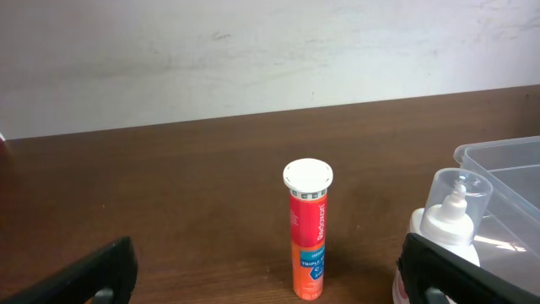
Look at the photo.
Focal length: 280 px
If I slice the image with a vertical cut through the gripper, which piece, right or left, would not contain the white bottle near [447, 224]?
Left
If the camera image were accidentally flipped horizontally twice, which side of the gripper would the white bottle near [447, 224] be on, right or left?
Right
